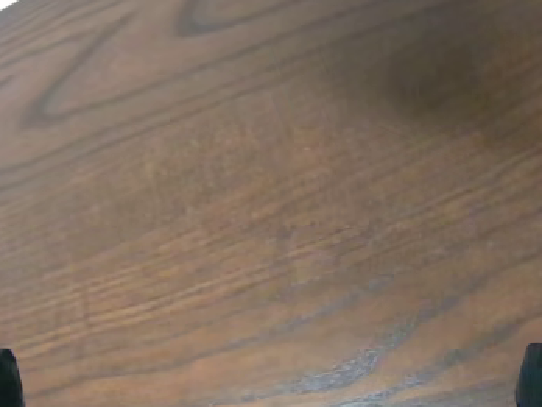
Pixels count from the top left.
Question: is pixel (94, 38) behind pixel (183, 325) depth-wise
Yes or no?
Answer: Yes

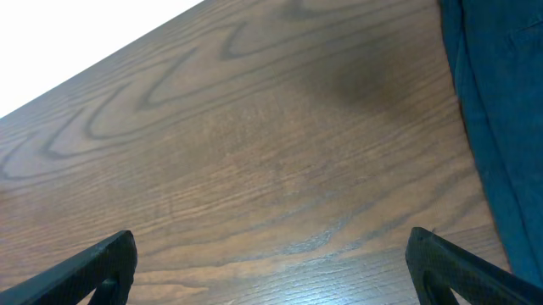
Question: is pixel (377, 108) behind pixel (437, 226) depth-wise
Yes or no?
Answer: Yes

